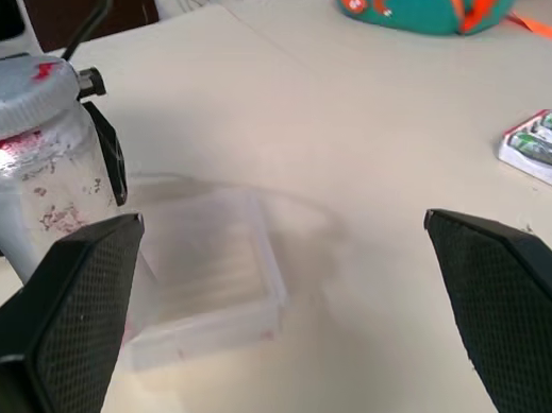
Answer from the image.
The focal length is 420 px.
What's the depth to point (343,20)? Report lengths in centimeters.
Point (343,20) lies at roughly 61 cm from the camera.
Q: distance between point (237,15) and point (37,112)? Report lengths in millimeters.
The Euclidean distance from point (237,15) to point (37,112) measures 614 mm.
